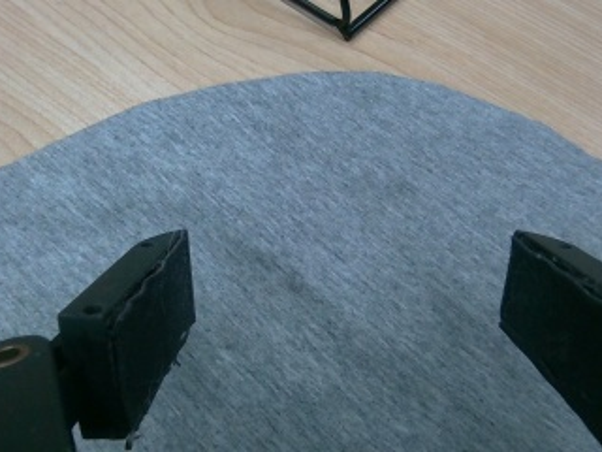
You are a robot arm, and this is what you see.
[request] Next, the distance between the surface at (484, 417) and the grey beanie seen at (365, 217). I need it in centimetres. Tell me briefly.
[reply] Around 6.2 centimeters.
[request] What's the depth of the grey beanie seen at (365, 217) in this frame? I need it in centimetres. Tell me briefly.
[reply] Estimated at 12.5 centimeters.
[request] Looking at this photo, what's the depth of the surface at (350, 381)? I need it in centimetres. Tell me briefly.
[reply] That's 10.6 centimeters.
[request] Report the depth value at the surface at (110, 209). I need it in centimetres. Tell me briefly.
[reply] Around 12.1 centimeters.
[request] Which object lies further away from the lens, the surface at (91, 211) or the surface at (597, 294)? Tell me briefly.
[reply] The surface at (91, 211) is more distant.
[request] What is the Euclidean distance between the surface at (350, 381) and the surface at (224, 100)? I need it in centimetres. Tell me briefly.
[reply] approx 9.5 centimeters
